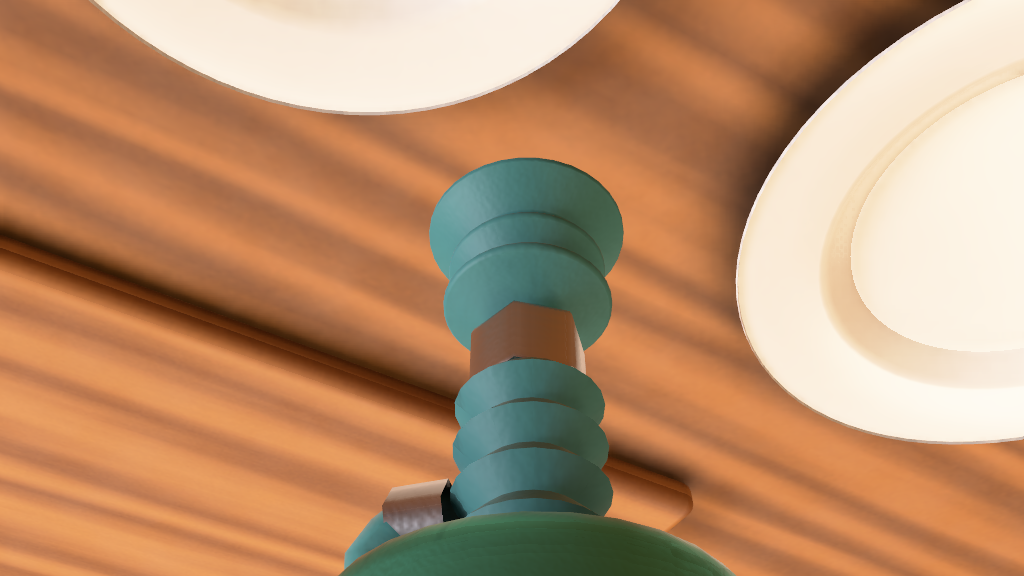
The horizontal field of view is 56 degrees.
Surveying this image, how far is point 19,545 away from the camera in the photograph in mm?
543

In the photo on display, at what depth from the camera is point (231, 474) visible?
49.9 centimetres

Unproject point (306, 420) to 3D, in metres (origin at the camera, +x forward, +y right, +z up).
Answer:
(0.469, -0.100, -0.064)

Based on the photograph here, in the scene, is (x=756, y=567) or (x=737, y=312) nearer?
(x=737, y=312)

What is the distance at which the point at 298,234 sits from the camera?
417 millimetres

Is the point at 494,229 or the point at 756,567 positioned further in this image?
the point at 756,567

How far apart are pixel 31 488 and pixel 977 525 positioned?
0.532 meters

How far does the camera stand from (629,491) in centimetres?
51.3

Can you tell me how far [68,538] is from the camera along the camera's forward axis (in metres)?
0.539

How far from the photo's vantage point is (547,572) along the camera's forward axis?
67mm

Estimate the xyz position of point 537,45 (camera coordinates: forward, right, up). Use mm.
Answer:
(336, 9, 84)

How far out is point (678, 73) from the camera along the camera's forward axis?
0.364 metres

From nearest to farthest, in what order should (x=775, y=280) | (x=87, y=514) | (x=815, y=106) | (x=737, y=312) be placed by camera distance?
1. (x=815, y=106)
2. (x=775, y=280)
3. (x=737, y=312)
4. (x=87, y=514)

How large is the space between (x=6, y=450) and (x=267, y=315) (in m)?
0.159

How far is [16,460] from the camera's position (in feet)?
1.607

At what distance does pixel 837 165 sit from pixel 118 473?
379mm

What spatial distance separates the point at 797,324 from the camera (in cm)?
43.1

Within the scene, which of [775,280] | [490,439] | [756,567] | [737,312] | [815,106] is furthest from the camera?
[756,567]

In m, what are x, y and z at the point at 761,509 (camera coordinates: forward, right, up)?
(0.559, 0.144, -0.128)

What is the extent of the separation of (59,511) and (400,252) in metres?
0.256

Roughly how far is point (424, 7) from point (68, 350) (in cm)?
23.4

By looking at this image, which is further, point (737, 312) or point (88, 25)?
point (737, 312)
